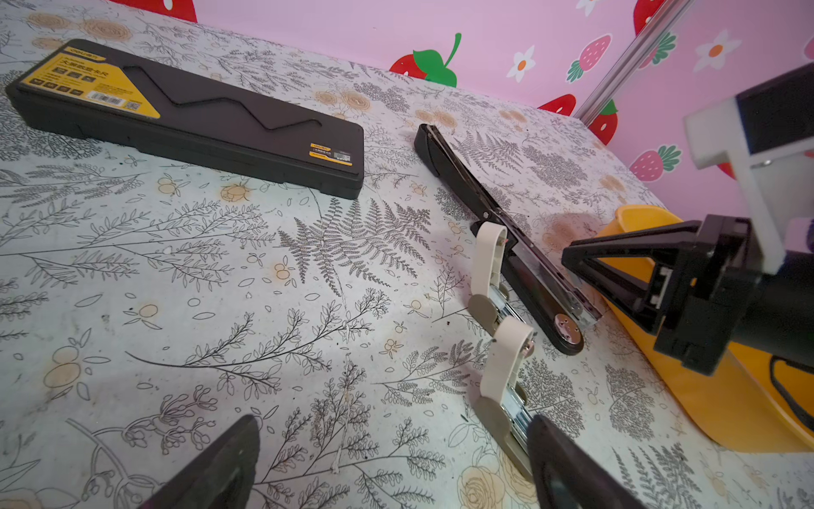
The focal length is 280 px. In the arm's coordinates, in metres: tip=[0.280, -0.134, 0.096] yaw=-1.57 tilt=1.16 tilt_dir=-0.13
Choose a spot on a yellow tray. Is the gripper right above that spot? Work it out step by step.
Yellow tray: pixel (730, 407)
Going straight down, the gripper lands at: (345, 465)
Offset right in the image ≈ 0.316 m
Offset up in the image ≈ 0.042 m
Image right, in the arm's axes = (cos(yaw), sin(yaw)) = (cos(-1.57), sin(-1.57)) = (0.001, -1.000)
Image up, in the arm's axes = (-sin(yaw), cos(yaw)) = (1.000, 0.001)
Move = offset right × image right + offset up × image up = 0.316 × (0.001, -1.000) + 0.042 × (1.000, 0.001) = (0.042, -0.316) m
New position = tip + move = (0.280, -0.134) + (0.042, -0.316) = (0.322, -0.450) m
Distance to move = √(0.042² + (-0.316)²) = 0.319 m
Lined up (within 0.02 m)? 0.319 ≥ 0.02, so no
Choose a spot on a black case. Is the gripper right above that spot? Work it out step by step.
Black case: pixel (224, 128)
Going straight down, the gripper lands at: (345, 465)
Offset right in the image ≈ -0.130 m
Offset up in the image ≈ 0.214 m
Image right, in the arm's axes = (cos(yaw), sin(yaw)) = (cos(-1.57), sin(-1.57)) = (0.001, -1.000)
Image up, in the arm's axes = (-sin(yaw), cos(yaw)) = (1.000, 0.001)
Move = offset right × image right + offset up × image up = -0.130 × (0.001, -1.000) + 0.214 × (1.000, 0.001) = (0.214, 0.130) m
New position = tip + move = (0.280, -0.134) + (0.214, 0.130) = (0.494, -0.004) m
Distance to move = √(0.214² + 0.130²) = 0.250 m
Lined up (within 0.02 m)? 0.250 ≥ 0.02, so no
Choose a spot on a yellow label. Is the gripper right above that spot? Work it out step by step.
Yellow label: pixel (72, 50)
Going straight down, the gripper lands at: (345, 465)
Offset right in the image ≈ -0.251 m
Offset up in the image ≈ 0.250 m
Image right, in the arm's axes = (cos(yaw), sin(yaw)) = (cos(-1.57), sin(-1.57)) = (0.001, -1.000)
Image up, in the arm's axes = (-sin(yaw), cos(yaw)) = (1.000, 0.001)
Move = offset right × image right + offset up × image up = -0.251 × (0.001, -1.000) + 0.250 × (1.000, 0.001) = (0.250, 0.251) m
New position = tip + move = (0.280, -0.134) + (0.250, 0.251) = (0.530, 0.117) m
Distance to move = √(0.250² + 0.251²) = 0.354 m
Lined up (within 0.02 m)? 0.354 ≥ 0.02, so no
